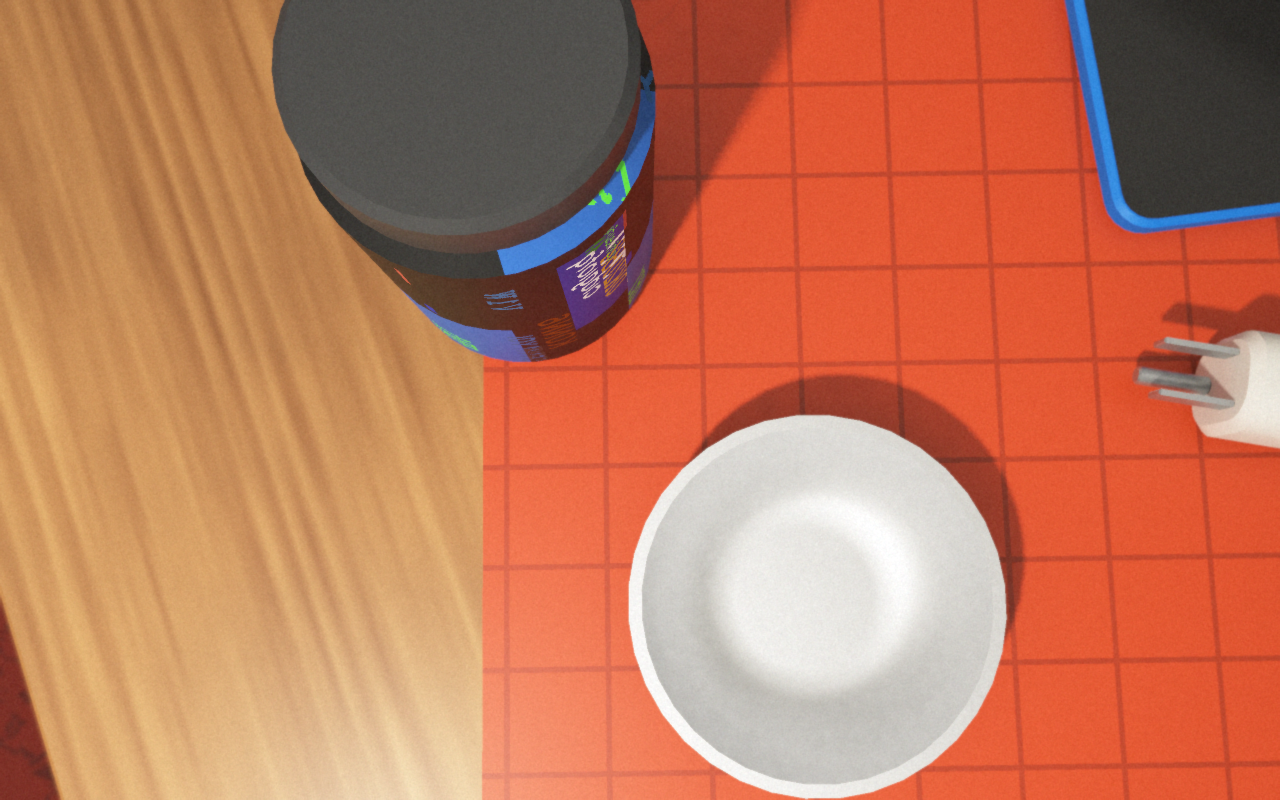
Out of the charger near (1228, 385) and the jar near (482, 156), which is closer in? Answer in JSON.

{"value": "jar"}

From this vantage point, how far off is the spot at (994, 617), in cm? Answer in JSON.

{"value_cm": 25.0}

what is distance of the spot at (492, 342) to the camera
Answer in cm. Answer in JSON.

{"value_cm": 25.2}

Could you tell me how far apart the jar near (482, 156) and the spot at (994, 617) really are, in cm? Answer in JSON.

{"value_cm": 15.9}

